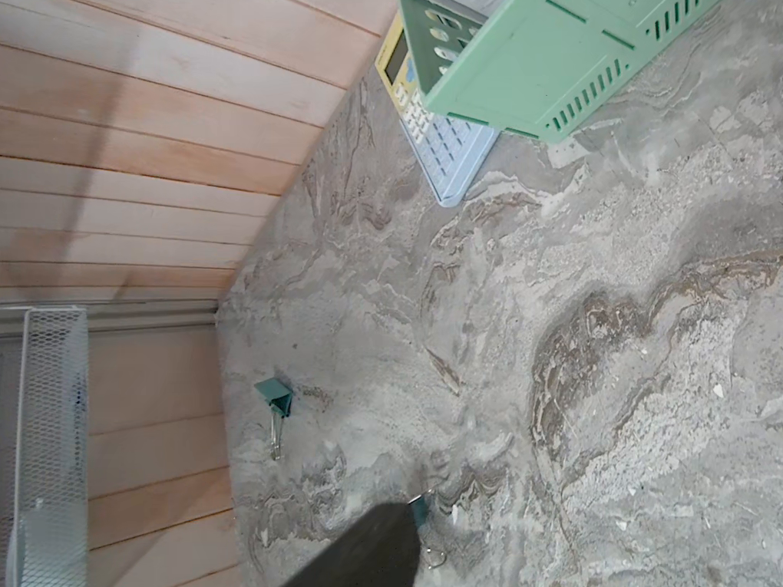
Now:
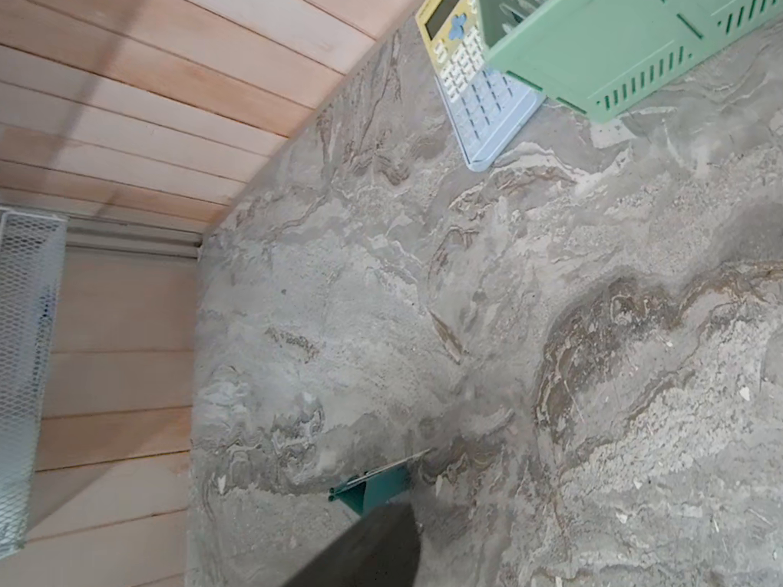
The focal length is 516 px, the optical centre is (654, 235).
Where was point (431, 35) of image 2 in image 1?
[391, 80]
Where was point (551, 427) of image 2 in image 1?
[548, 445]
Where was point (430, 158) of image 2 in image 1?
[407, 199]
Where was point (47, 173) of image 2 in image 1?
[61, 267]
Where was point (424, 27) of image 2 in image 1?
[383, 72]
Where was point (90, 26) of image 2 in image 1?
[74, 124]
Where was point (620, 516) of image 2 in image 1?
[620, 524]
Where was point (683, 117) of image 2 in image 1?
[630, 127]
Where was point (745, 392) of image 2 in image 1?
[718, 389]
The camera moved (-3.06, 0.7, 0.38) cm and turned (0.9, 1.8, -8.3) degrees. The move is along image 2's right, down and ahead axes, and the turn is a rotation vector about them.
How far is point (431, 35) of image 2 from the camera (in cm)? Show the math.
Same point in image 1: (391, 80)
Lens distortion: small, but non-square pixels can throw off triangulation
Estimated depth ≈ 41.7 cm
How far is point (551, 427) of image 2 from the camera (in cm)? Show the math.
Same point in image 1: (548, 445)
Lens distortion: small, but non-square pixels can throw off triangulation
Estimated depth ≈ 30.9 cm
